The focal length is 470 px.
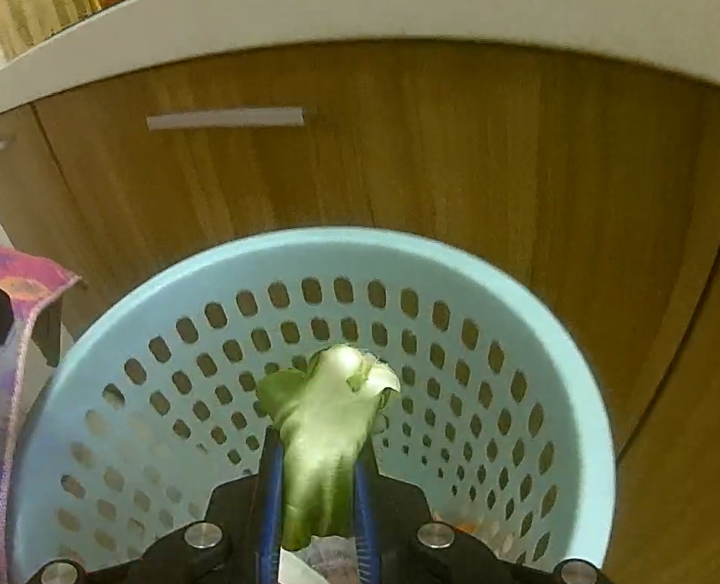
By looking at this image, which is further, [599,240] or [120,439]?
[120,439]

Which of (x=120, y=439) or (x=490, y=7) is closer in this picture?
(x=490, y=7)

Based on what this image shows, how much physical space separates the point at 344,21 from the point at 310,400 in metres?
0.175

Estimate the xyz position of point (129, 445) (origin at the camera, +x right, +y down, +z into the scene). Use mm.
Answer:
(-140, 92, 251)

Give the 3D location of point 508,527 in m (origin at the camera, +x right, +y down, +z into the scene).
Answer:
(0.082, 0.124, 0.220)

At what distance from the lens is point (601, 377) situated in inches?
10.61

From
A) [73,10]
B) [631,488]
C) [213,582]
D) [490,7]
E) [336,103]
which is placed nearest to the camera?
[213,582]

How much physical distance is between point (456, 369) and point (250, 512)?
0.198 meters

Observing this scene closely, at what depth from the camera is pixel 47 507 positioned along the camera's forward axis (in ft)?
0.552

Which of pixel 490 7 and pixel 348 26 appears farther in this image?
pixel 348 26

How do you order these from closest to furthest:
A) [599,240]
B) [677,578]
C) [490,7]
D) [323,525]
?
1. [323,525]
2. [490,7]
3. [599,240]
4. [677,578]

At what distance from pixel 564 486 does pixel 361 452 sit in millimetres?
100

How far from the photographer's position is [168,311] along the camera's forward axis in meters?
0.259

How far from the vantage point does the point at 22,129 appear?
1.381 feet

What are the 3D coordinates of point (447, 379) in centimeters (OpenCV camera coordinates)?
(5.3, 5.1, 27.5)

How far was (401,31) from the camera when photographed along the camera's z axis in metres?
0.186

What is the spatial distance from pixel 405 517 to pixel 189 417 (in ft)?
0.808

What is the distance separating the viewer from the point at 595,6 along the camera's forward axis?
0.137m

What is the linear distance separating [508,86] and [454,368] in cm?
15.7

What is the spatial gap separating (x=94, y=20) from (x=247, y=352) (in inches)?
10.54

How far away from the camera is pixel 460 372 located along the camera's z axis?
262 mm

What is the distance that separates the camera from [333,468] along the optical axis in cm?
10.1

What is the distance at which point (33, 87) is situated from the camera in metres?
0.343
